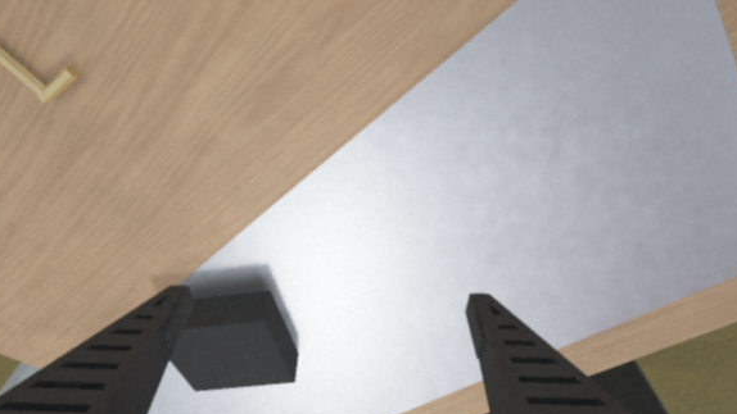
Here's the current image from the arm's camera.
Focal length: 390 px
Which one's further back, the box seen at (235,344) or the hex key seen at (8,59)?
The box.

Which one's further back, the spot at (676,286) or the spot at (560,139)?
The spot at (676,286).

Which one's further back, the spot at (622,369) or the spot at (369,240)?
The spot at (622,369).

